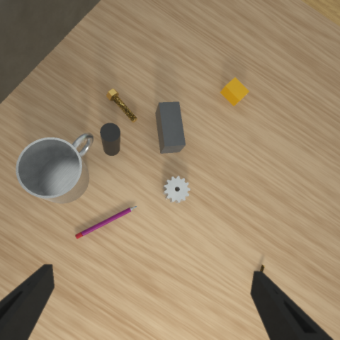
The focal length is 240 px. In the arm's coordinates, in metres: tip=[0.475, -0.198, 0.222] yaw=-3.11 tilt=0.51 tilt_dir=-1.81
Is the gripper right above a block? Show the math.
Block: pixel (170, 127)
Where the gripper would land: (129, 240)
Error right in the picture ≈ 0.056 m
Error up in the picture ≈ 0.184 m
Picture right, in the arm's axes = (cos(yaw), sin(yaw)) = (cos(-3.11), sin(-3.11)) = (-1.000, -0.032)
Picture up, in the arm's axes = (-sin(yaw), cos(yaw)) = (0.032, -1.000)
Move = error right × picture right + error up × picture up = 0.056 × (-1.000, -0.032) + 0.184 × (0.032, -1.000) = (-0.050, -0.186) m
New position = tip + move = (0.475, -0.198) + (-0.050, -0.186) = (0.425, -0.384) m
Length of the move = √((-0.050)² + (-0.186)²) = 0.193 m
Lined up (within 0.02 m)? 0.193 ≥ 0.02, so no
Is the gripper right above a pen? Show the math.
Pen: pixel (104, 222)
Where the gripper would land: (129, 240)
Error right in the picture ≈ -0.041 m
Error up in the picture ≈ 0.027 m
Picture right, in the arm's axes = (cos(yaw), sin(yaw)) = (cos(-3.11), sin(-3.11)) = (-1.000, -0.032)
Picture up, in the arm's axes = (-sin(yaw), cos(yaw)) = (0.032, -1.000)
Move = error right × picture right + error up × picture up = -0.041 × (-1.000, -0.032) + 0.027 × (0.032, -1.000) = (0.042, -0.026) m
New position = tip + move = (0.475, -0.198) + (0.042, -0.026) = (0.517, -0.224) m
Length of the move = √(0.042² + (-0.026)²) = 0.049 m
Lined up (within 0.02 m)? 0.049 ≥ 0.02, so no
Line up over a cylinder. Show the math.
Cylinder: pixel (110, 139)
Where the gripper would land: (129, 240)
Error right in the picture ≈ -0.037 m
Error up in the picture ≈ 0.145 m
Picture right, in the arm's axes = (cos(yaw), sin(yaw)) = (cos(-3.11), sin(-3.11)) = (-1.000, -0.032)
Picture up, in the arm's axes = (-sin(yaw), cos(yaw)) = (0.032, -1.000)
Move = error right × picture right + error up × picture up = -0.037 × (-1.000, -0.032) + 0.145 × (0.032, -1.000) = (0.042, -0.144) m
New position = tip + move = (0.475, -0.198) + (0.042, -0.144) = (0.517, -0.342) m
Length of the move = √(0.042² + (-0.144)²) = 0.150 m
Lined up to begin with (within 0.02 m)? 0.150 ≥ 0.02, so no
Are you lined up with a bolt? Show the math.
Bolt: pixel (123, 107)
Where the gripper would land: (129, 240)
Error right in the picture ≈ -0.023 m
Error up in the picture ≈ 0.228 m
Picture right, in the arm's axes = (cos(yaw), sin(yaw)) = (cos(-3.11), sin(-3.11)) = (-1.000, -0.032)
Picture up, in the arm's axes = (-sin(yaw), cos(yaw)) = (0.032, -1.000)
Move = error right × picture right + error up × picture up = -0.023 × (-1.000, -0.032) + 0.228 × (0.032, -1.000) = (0.030, -0.227) m
New position = tip + move = (0.475, -0.198) + (0.030, -0.227) = (0.505, -0.425) m
Length of the move = √(0.030² + (-0.227)²) = 0.229 m
Lined up (within 0.02 m)? 0.229 ≥ 0.02, so no
